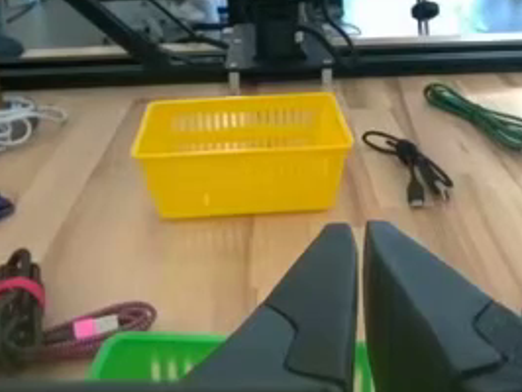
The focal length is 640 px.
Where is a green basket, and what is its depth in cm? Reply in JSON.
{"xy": [150, 357], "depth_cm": 25.6}
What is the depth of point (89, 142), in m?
0.595
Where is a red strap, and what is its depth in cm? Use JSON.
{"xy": [18, 283], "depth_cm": 33.7}
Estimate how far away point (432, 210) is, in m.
0.467
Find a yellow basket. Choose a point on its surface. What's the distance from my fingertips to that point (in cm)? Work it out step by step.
Where the fingertips would meet: pixel (361, 247), depth ~ 10.9 cm
Yellow basket: pixel (246, 153), depth ~ 42.9 cm
Ahead = object depth - fingertip depth = 42.9 - 10.9 = 32.0 cm
Right of the fingertips ~ -4.6 cm
Down from the fingertips ~ -0.9 cm
Total distance = sqrt(ahead**2 + right**2 + down**2) = sqrt(32.0**2 + (-4.6)**2 + (-0.9)**2) = 32.3 cm
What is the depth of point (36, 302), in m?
0.334
